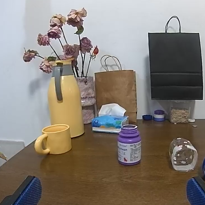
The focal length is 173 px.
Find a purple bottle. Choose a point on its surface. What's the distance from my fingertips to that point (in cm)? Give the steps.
Where the fingertips would meet: at (112, 171), depth: about 13.1 cm
Purple bottle: at (129, 146), depth: about 43.2 cm
Ahead = object depth - fingertip depth = 43.2 - 13.1 = 30.1 cm
Right of the fingertips: about 4.2 cm
Down from the fingertips: about 1.5 cm
Distance = sqrt(ahead^2 + right^2 + down^2) = sqrt(30.1^2 + 4.2^2 + 1.5^2) = 30.4 cm
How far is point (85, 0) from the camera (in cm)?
77.0
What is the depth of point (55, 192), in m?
0.34
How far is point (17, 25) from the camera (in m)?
0.84
